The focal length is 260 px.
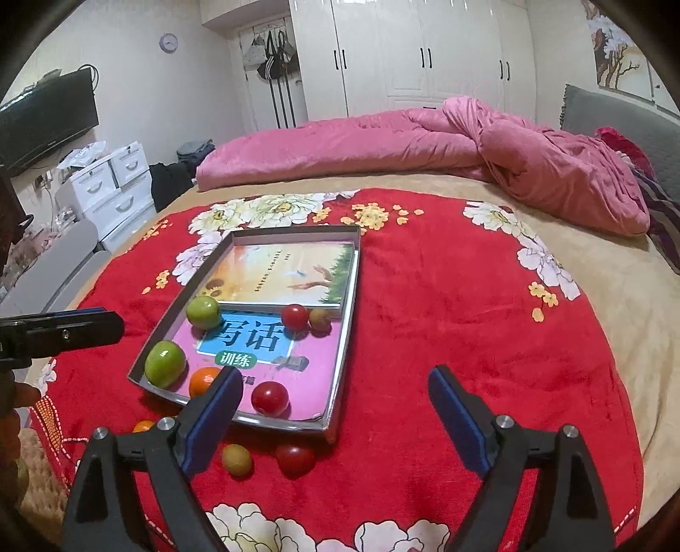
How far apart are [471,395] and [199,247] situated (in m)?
0.488

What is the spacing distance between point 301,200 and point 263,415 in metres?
0.449

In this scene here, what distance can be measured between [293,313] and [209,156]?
33.32 inches

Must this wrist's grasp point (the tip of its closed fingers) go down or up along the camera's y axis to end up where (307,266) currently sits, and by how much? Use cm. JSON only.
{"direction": "up", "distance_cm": 7.8}

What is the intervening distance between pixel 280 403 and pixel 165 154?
246.7cm

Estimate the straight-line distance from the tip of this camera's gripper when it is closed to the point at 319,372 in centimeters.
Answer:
11.6

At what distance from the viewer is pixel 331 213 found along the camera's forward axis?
1.518 feet

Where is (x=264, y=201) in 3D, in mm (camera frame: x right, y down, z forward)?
(-163, -215, 541)

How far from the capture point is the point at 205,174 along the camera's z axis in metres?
0.741

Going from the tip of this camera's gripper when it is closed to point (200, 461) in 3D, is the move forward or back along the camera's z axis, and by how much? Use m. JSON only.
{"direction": "back", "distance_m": 0.066}

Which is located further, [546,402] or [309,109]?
[309,109]

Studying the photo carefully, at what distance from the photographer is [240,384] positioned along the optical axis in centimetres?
10.9

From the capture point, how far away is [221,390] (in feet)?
0.300

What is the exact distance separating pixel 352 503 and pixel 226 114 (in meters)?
3.466

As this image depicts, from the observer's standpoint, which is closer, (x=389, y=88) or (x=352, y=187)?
(x=352, y=187)

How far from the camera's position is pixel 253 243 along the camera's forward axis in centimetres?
41.8

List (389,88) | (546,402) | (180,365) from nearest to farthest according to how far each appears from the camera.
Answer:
(546,402), (180,365), (389,88)

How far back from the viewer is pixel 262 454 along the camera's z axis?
0.602 feet

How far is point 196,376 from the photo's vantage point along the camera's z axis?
0.198 m

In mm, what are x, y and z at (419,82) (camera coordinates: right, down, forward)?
(787, -2063, 1770)

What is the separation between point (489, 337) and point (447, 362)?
0.057 m

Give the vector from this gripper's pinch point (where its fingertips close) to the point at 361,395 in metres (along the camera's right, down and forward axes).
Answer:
(0.020, 0.049, 0.085)

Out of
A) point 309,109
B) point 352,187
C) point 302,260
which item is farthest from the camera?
point 309,109

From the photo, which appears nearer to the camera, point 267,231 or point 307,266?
point 307,266

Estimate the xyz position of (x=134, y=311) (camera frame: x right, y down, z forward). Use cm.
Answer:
(-32.8, 2.3, 32.8)

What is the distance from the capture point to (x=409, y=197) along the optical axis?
0.467m

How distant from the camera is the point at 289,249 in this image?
0.392 metres
